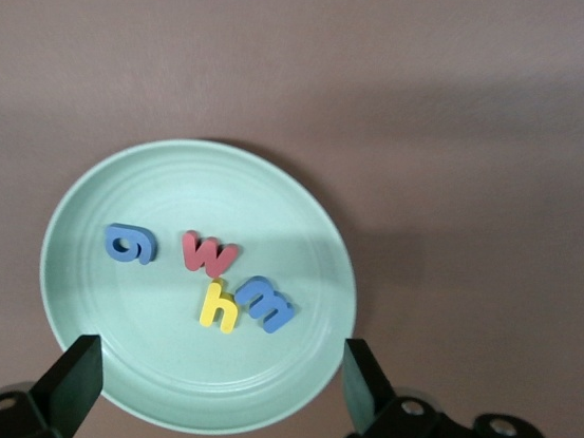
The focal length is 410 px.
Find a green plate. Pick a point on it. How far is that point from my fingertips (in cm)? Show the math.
Where the fingertips would meet: at (223, 358), depth: about 16.4 cm
Green plate: at (184, 172), depth: about 25.3 cm
Forward = object depth - fingertip depth = 25.3 - 16.4 = 8.9 cm
Right of the fingertips: about -3.0 cm
Down from the fingertips: about -8.2 cm
Distance = sqrt(forward^2 + right^2 + down^2) = sqrt(8.9^2 + (-3.0)^2 + (-8.2)^2) = 12.5 cm
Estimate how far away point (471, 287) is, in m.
0.257
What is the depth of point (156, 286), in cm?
28.0
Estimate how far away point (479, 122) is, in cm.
23.3
